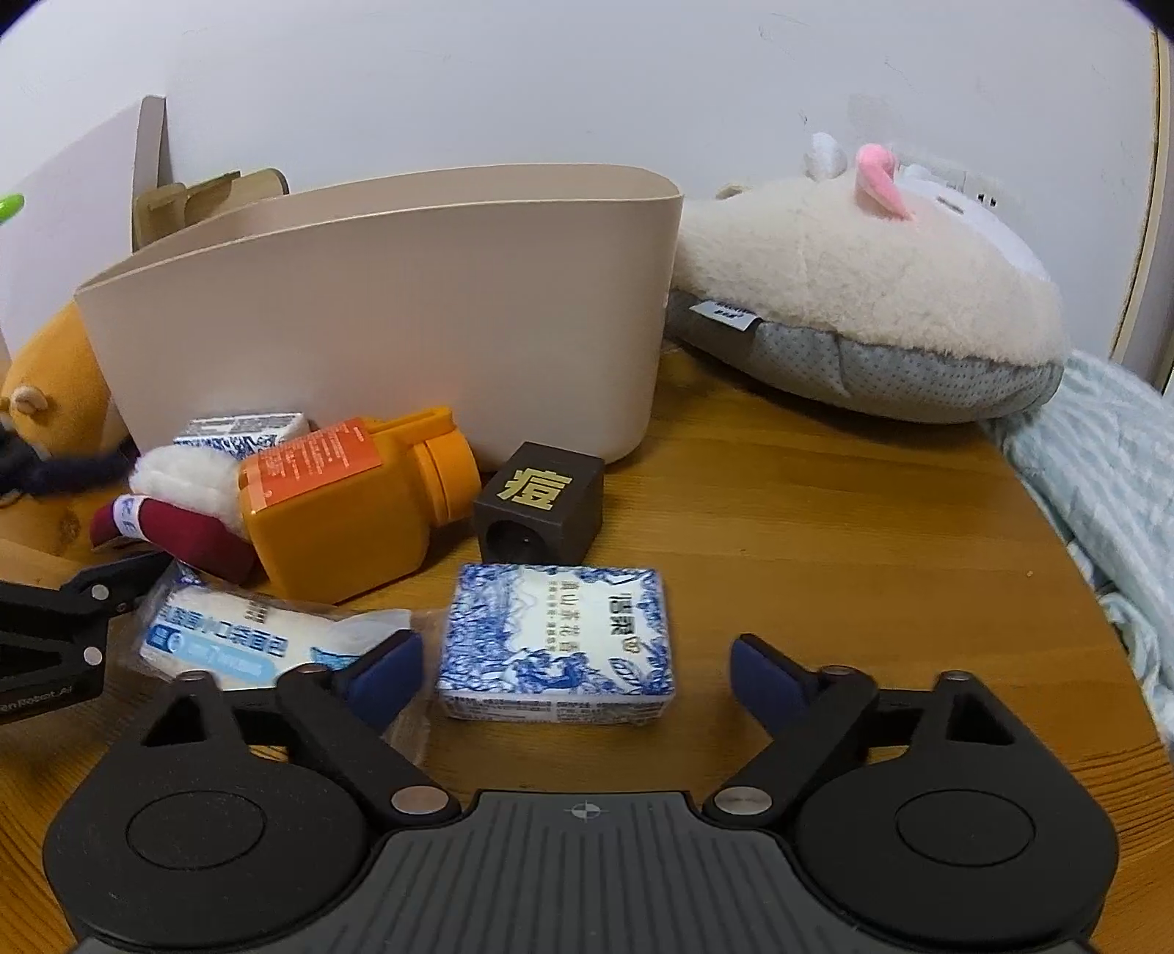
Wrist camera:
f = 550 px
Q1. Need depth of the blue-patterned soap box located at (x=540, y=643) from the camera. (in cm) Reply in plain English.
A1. Looking through the camera, the blue-patterned soap box located at (x=540, y=643) is about 13.3 centimeters away.

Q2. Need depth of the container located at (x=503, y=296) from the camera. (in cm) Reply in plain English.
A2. Looking through the camera, the container located at (x=503, y=296) is about 17.0 centimeters away.

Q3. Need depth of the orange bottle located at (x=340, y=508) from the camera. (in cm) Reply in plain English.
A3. Looking through the camera, the orange bottle located at (x=340, y=508) is about 15.4 centimeters away.

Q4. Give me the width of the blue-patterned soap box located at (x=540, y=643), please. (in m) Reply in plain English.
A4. The width across the blue-patterned soap box located at (x=540, y=643) works out to 0.058 meters.

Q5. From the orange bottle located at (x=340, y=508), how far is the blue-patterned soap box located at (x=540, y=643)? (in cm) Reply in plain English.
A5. distance from the orange bottle located at (x=340, y=508) to the blue-patterned soap box located at (x=540, y=643) is roughly 7.5 centimeters

